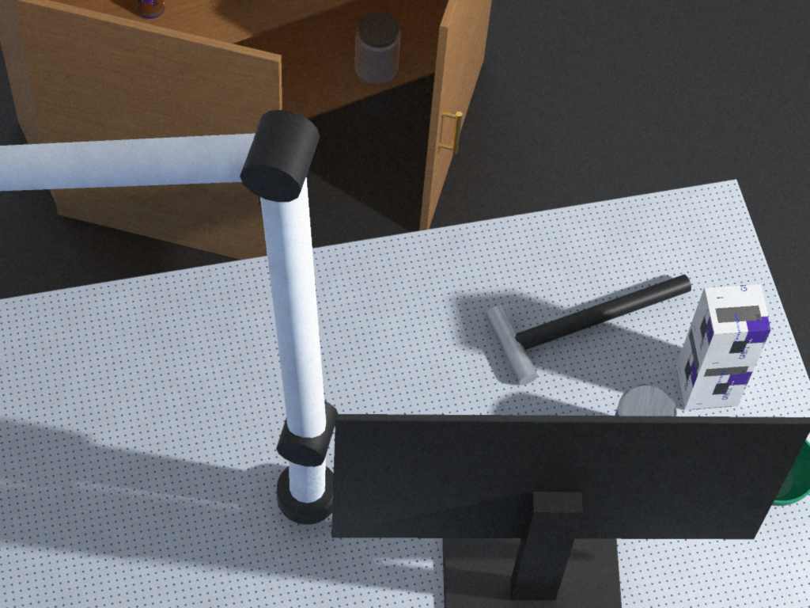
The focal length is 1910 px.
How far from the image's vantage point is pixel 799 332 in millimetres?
3568

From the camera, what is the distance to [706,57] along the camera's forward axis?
3.88 meters

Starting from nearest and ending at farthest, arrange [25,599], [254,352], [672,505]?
1. [672,505]
2. [25,599]
3. [254,352]

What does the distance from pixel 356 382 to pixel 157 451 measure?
27.4 centimetres

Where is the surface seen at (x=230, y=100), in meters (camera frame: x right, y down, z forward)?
(-0.287, -0.336, 3.150)

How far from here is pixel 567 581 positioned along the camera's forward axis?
237.7 cm

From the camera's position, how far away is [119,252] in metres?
3.59

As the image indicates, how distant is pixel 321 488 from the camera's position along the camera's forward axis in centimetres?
237.2

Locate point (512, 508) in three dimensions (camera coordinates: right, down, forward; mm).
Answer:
(122, 234, 2184)

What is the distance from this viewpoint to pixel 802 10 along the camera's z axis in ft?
12.96

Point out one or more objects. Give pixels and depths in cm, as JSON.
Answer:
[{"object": "hammer", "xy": [573, 323], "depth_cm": 254.6}]

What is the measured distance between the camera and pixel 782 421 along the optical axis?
200.4 cm

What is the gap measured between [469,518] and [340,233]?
1.49m

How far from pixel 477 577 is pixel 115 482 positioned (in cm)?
47.4

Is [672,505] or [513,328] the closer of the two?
[672,505]

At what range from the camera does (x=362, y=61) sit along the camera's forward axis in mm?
3747

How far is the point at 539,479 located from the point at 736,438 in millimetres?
226

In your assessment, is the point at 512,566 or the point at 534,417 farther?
the point at 512,566
